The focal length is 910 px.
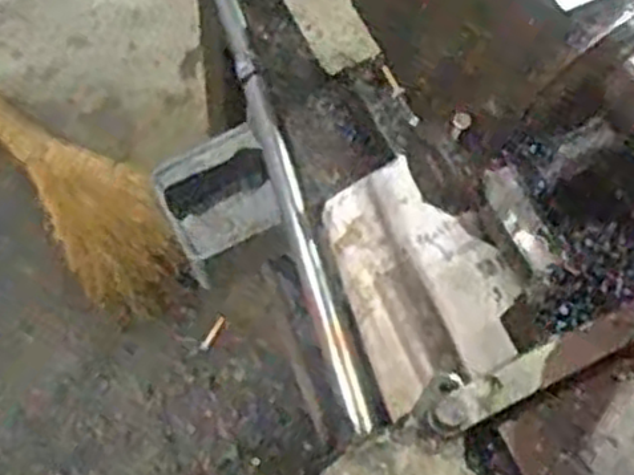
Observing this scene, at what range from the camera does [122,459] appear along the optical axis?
1357 mm

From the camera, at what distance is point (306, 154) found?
2.346 feet

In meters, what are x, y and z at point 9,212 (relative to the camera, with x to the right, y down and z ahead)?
(-0.491, -0.040, 1.438)

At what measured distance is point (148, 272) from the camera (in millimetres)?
1375

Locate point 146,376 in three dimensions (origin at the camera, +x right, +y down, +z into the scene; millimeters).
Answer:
(-255, 204, 1372)

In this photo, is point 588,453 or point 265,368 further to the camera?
point 265,368

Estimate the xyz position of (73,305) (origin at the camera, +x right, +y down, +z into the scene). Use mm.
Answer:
(-369, 102, 1380)

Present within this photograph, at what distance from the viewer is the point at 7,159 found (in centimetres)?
146.2

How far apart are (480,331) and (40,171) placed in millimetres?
984

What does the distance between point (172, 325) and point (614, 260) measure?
3.140 ft

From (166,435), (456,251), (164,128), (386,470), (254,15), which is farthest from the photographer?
(164,128)

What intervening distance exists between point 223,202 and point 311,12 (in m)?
0.179

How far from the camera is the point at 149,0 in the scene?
1.560m

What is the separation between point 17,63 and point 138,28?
0.213 meters

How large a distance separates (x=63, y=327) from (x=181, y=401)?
0.212 m

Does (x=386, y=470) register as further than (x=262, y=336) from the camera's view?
No

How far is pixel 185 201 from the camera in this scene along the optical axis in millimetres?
721

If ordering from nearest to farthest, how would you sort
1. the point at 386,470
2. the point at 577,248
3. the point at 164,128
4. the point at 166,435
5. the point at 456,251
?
the point at 386,470
the point at 577,248
the point at 456,251
the point at 166,435
the point at 164,128

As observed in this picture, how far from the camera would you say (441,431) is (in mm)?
465

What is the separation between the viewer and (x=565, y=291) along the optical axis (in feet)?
1.668

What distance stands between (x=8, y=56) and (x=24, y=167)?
0.701 ft

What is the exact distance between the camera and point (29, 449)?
134.5 cm
